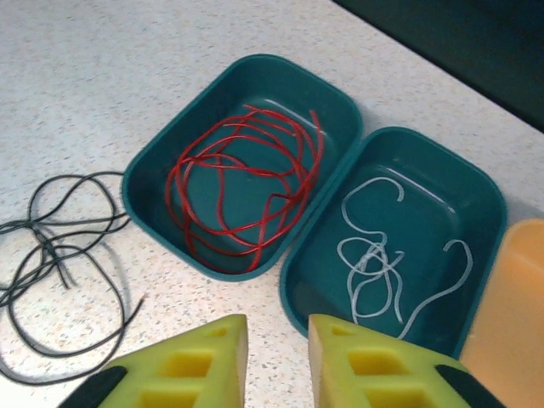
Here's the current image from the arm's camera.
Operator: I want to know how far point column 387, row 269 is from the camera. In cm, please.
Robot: 35.3
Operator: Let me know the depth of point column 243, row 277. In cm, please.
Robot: 27.7
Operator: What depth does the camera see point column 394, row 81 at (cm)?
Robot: 47.0
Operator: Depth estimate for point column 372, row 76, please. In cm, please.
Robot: 46.9
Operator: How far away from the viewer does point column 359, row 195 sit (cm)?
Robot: 38.9
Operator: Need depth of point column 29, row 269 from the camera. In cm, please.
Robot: 32.2
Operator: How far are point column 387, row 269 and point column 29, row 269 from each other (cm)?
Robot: 36.1
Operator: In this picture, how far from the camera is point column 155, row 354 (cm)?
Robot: 6.9
